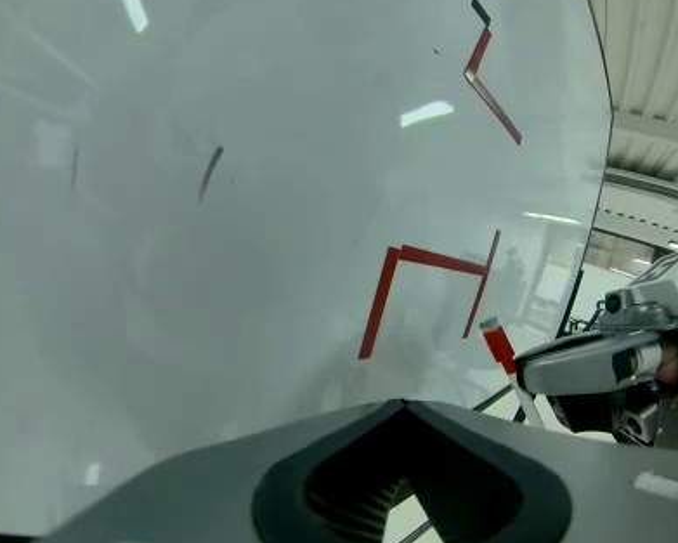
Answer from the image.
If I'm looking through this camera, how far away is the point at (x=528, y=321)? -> 38.4 cm
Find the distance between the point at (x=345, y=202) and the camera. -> 13.9 cm
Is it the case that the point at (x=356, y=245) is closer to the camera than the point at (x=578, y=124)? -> Yep
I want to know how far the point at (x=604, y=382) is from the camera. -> 10.6 cm
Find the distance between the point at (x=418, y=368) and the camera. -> 22.2 cm
